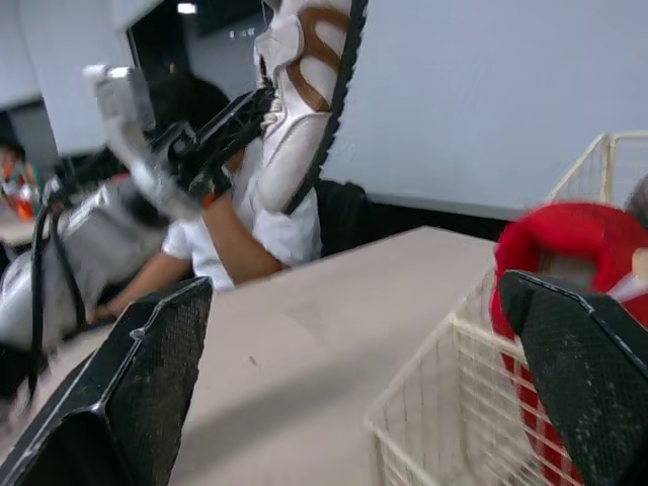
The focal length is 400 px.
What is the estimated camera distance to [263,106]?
10.44 inches

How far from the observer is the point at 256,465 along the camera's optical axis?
317 millimetres

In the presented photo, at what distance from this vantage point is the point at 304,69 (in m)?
0.244

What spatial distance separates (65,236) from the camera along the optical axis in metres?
0.262

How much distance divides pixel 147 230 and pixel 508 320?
0.254 metres

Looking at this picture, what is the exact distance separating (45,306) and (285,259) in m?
0.593

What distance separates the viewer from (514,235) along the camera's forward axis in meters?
0.178

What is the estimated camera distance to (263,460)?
322 mm

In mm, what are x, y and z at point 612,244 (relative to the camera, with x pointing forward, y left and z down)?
(154, -114, -1)

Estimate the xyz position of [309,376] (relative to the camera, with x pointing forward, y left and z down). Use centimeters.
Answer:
(41.9, 1.6, 13.7)

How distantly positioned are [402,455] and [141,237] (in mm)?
222

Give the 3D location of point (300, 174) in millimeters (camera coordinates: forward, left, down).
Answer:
(247, 15, -45)

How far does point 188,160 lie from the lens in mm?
269

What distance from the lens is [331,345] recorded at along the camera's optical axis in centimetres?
46.8

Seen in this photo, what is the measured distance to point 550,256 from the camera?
177 mm

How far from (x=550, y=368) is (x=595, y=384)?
0.045ft

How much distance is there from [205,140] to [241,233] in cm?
56.6

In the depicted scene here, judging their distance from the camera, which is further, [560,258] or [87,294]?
[87,294]

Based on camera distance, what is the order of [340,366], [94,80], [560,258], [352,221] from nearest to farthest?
[560,258] < [94,80] < [340,366] < [352,221]

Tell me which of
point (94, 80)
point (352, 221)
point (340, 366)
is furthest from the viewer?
point (352, 221)

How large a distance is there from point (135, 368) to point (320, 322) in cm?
46.7

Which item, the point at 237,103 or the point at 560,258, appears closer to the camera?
the point at 560,258

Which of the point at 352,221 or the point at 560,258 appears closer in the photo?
the point at 560,258
